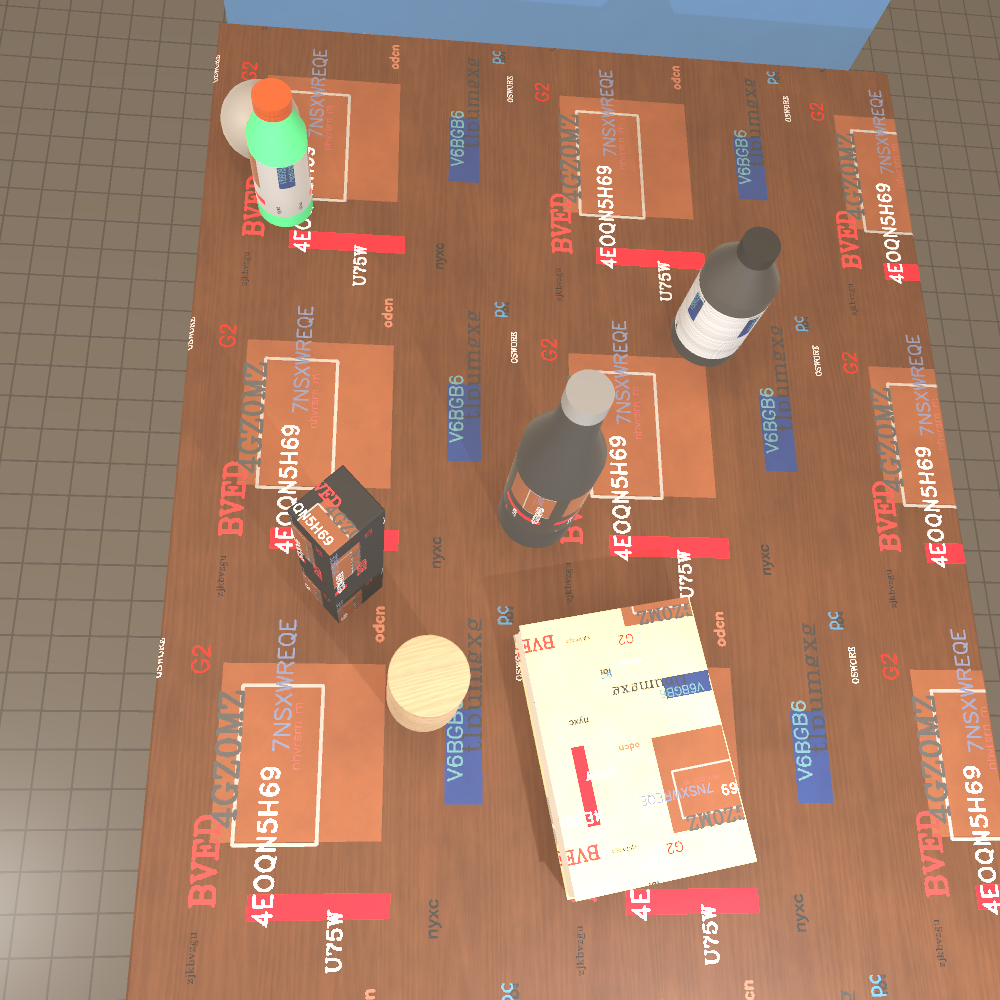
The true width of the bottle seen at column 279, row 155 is 0.045 m.
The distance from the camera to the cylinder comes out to 0.712 m.
